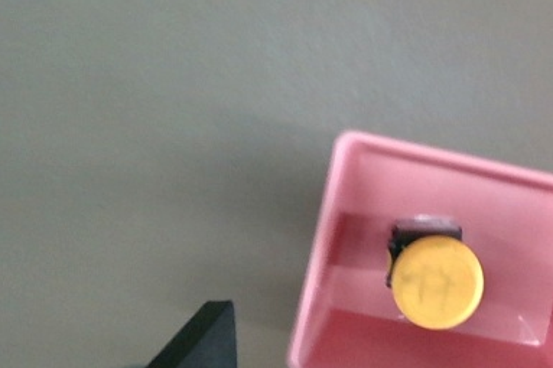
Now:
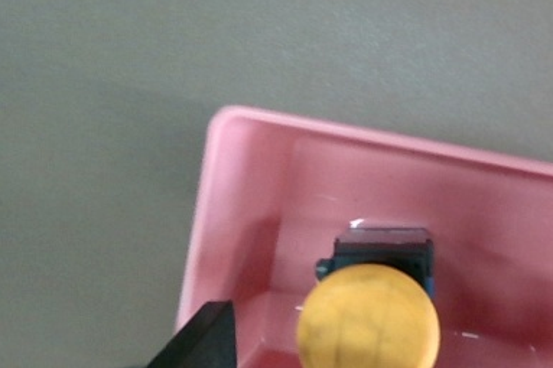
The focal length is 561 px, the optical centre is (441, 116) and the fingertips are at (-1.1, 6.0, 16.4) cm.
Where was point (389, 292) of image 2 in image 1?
[453, 253]
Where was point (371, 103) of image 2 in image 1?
[416, 129]
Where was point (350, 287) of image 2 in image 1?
[428, 250]
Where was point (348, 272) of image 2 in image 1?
[427, 240]
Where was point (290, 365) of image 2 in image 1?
[351, 319]
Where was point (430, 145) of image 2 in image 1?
[466, 159]
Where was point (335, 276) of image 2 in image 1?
[418, 243]
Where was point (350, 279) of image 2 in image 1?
[428, 244]
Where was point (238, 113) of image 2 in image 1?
[353, 135]
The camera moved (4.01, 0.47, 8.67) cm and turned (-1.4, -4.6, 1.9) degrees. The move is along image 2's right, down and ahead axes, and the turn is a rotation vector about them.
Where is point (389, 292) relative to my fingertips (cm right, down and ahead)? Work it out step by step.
Match in image 1: (453, 253)
Lens distortion: small
Corrected for the turn = (453, 253) rotated by (1.4, 4.6, -1.9) degrees = (502, 238)
Shift in x = 502 − 389 = 113 px
Pixels from centre = 502 − 441 = 61 px
Depth = (focal length × move right − pixels from centre × move ahead) ÷ shift = (561 × 4.01 − 61 × 8.67) ÷ 113 = (2249.61 − 528.87) ÷ 113 = 1720.74 ÷ 113 = 15.2 cm
Right of the camera = (x − centre x) × depth ÷ focal length = (389 − 441) × 15.2 ÷ 561 = -1.4 cm
Down from the camera = (y − centre y) × depth ÷ focal length = (292 − 116) × 15.2 ÷ 561 = 4.8 cm
From the fingertips = (right, down, depth) − fingertips = (-1.4, 4.8, 15.2) − (-1.1, 6.0, 16.4) = (-0.3, -1.2, -1.2) cm
If I closed now, would that point be between the fingertips? maybe
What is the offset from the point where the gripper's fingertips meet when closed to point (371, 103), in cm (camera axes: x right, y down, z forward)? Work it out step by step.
Match in image 1: (416, 129)
Lens distortion: small
Corrected for the turn = (416, 129) rotated by (1.4, 4.6, -1.9) degrees = (461, 115)
Shift in x = 461 − 371 = 90 px
Pixels from centre = 461 − 441 = 20 px
Depth = (focal length × move right − pixels from centre × move ahead) ÷ shift = (561 × 4.01 − 20 × 8.67) ÷ 90 = (2249.61 − 173.4) ÷ 90 = 2076.21 ÷ 90 = 23.1 cm
Right of the camera = (x − centre x) × depth ÷ focal length = (371 − 441) × 23.1 ÷ 561 = -2.9 cm
Down from the camera = (y − centre y) × depth ÷ focal length = (103 − 116) × 23.1 ÷ 561 = -0.5 cm
From the fingertips = (right, down, depth) − fingertips = (-2.9, -0.5, 23.1) − (-1.1, 6.0, 16.4) = (-1.8, -6.5, 6.7) cm
If I closed now, would that point be between the fingertips? no
